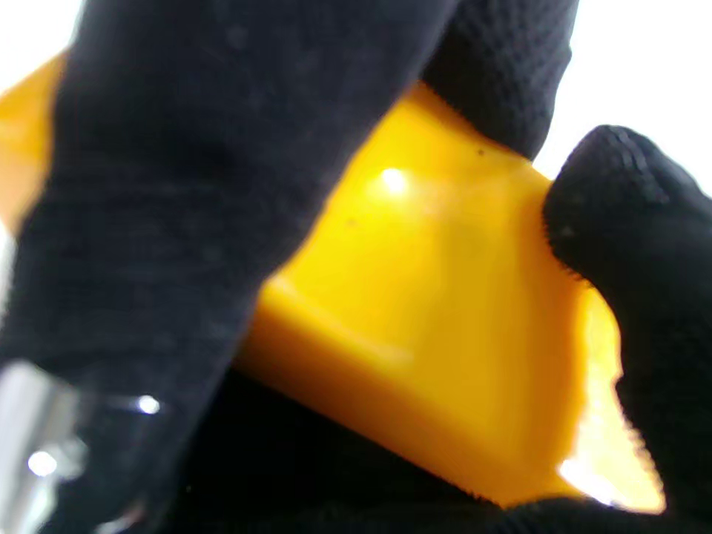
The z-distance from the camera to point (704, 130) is 53.4 centimeters.
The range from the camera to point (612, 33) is 55.2 centimeters.
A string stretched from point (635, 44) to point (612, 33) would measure 3.2 centimeters.
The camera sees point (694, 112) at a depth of 53.7 centimeters.
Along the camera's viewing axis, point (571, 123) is 53.8 centimeters out.
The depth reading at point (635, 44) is 54.9 centimeters.
